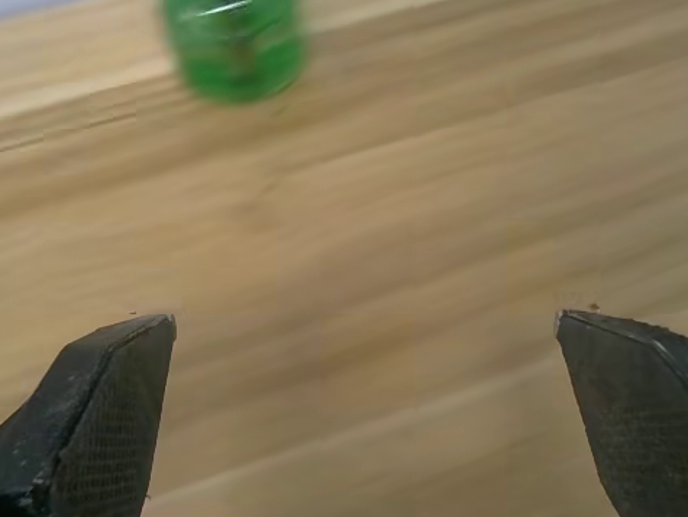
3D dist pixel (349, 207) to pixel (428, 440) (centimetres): 6.9
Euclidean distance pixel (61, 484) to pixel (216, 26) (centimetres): 14.7
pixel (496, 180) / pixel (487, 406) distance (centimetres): 6.8
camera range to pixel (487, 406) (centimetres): 13.2
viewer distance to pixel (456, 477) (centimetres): 12.3
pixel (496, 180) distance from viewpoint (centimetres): 16.8
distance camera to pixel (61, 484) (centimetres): 5.8
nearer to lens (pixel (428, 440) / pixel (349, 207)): pixel (428, 440)
